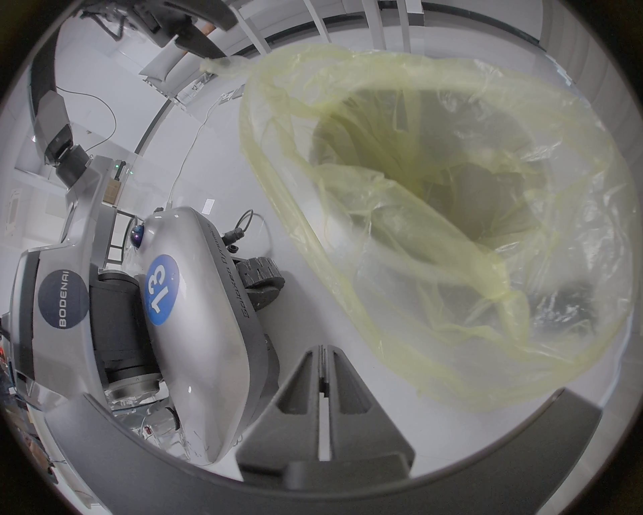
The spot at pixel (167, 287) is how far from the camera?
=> 182 mm
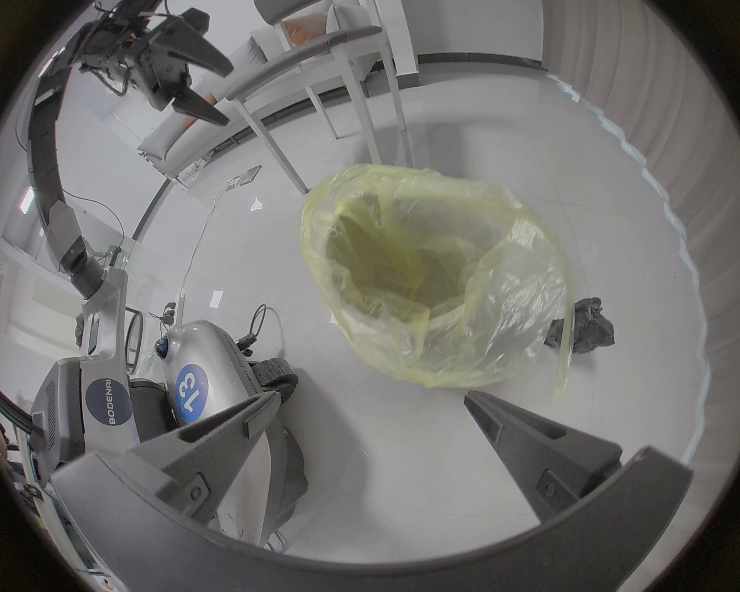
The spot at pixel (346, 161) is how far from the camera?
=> 703 mm
